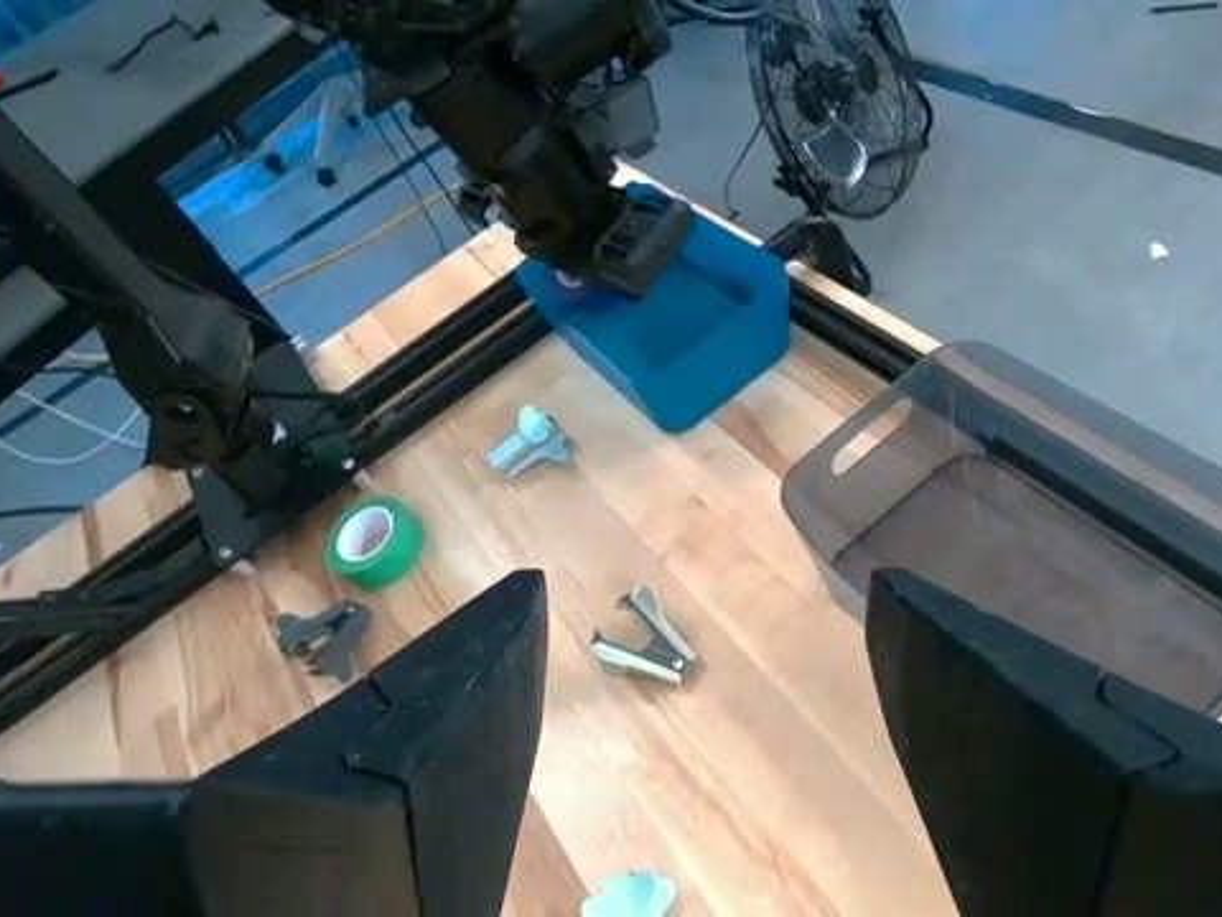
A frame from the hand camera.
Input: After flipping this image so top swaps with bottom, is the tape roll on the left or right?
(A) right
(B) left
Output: (B)
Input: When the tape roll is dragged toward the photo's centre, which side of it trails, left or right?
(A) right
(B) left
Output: (B)
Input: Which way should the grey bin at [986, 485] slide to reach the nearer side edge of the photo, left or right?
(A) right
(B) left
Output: (A)
